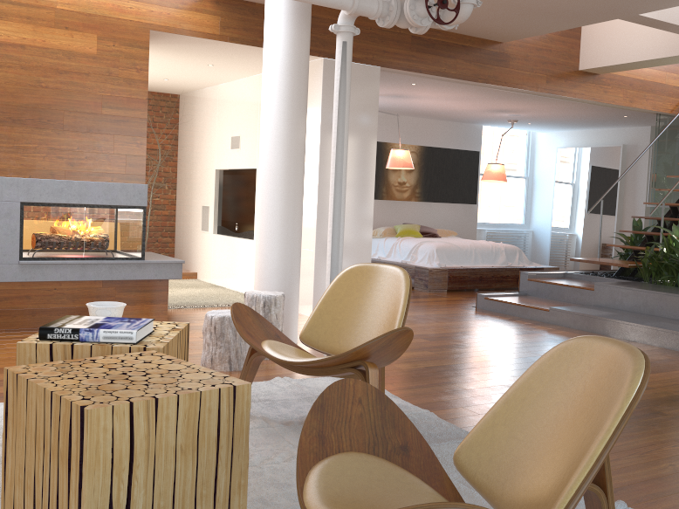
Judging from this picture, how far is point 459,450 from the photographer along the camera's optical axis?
6.89 ft

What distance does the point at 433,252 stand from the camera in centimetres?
962

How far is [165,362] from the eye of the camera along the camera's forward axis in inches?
96.0

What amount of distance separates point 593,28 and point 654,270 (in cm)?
268

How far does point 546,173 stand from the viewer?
13.0m

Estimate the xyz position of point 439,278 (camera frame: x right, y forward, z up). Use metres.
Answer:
(1.20, 9.23, -0.28)

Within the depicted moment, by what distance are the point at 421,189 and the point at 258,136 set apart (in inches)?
179

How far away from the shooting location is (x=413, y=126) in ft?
38.3

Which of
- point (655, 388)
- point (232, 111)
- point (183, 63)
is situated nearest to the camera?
point (655, 388)

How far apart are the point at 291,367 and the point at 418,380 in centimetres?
135

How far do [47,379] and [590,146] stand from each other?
36.9 feet

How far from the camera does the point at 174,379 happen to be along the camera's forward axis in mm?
2226

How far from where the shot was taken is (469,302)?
8.40m

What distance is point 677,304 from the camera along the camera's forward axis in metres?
6.63

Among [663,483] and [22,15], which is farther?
[22,15]

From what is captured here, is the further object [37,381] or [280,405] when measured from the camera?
[280,405]

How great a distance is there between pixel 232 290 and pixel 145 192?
2.50 meters

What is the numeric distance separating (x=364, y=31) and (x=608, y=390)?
5614 millimetres

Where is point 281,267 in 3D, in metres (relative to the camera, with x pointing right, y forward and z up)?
(-0.41, 5.45, -0.09)

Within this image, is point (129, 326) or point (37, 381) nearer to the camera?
point (37, 381)

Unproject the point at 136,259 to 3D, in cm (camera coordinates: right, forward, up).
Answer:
(-156, 599, -4)

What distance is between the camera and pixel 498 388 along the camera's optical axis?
4.50 m

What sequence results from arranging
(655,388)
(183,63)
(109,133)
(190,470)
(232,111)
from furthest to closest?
1. (232,111)
2. (183,63)
3. (109,133)
4. (655,388)
5. (190,470)
